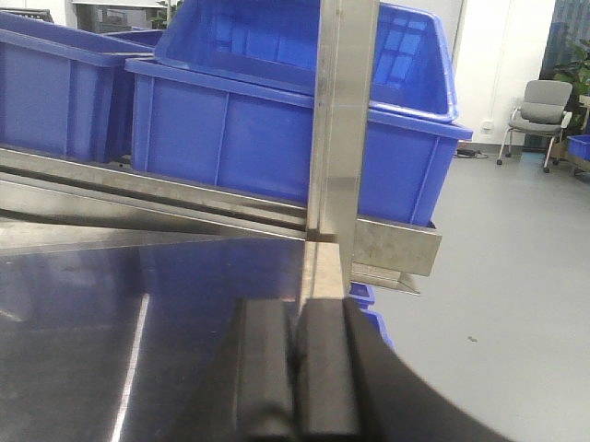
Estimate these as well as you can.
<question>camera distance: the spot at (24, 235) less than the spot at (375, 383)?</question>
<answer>No.</answer>
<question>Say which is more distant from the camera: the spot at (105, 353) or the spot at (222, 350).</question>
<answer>The spot at (105, 353).</answer>
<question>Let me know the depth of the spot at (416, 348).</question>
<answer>1689 mm.</answer>
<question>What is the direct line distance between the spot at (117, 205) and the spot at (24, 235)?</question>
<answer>109 mm.</answer>
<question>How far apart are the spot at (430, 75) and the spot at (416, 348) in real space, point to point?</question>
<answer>1189 mm.</answer>
